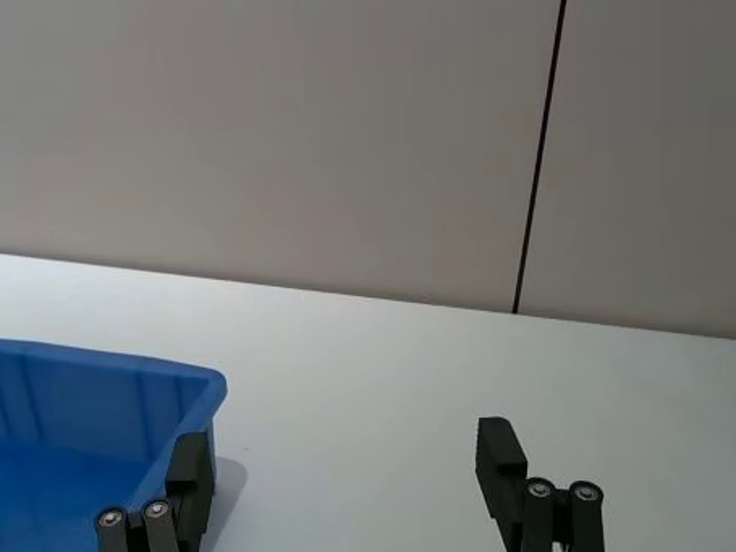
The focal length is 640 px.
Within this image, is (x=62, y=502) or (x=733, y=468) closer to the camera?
(x=62, y=502)

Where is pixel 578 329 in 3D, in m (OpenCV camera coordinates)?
(0.173, 0.044, 0.538)

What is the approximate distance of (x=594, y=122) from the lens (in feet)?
1.590

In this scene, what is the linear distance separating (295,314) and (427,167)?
0.536 ft

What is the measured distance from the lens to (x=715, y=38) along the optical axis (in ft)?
1.463

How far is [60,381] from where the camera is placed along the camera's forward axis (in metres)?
0.356

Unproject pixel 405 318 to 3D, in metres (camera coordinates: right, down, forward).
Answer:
(0.031, 0.035, 0.541)

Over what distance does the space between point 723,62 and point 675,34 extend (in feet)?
0.126

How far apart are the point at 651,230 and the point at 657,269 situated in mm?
35

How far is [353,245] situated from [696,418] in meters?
0.292

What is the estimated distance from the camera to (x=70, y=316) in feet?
1.700

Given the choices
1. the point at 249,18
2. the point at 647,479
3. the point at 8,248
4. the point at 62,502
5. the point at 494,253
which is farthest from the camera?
the point at 8,248

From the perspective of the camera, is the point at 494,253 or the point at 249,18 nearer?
the point at 249,18

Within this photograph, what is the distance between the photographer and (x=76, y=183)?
22.60 inches

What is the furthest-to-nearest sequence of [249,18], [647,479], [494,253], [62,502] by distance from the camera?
[494,253] > [249,18] > [647,479] > [62,502]

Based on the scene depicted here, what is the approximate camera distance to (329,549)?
1.087 feet

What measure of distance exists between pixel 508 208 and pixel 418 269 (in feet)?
0.308

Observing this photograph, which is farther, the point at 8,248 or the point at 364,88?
the point at 8,248

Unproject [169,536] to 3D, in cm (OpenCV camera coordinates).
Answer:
(-4.5, 5.9, 14.0)

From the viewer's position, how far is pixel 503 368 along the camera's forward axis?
0.487m

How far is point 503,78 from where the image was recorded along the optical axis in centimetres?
48.0

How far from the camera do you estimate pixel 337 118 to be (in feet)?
1.682

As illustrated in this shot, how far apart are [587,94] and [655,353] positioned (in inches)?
8.13
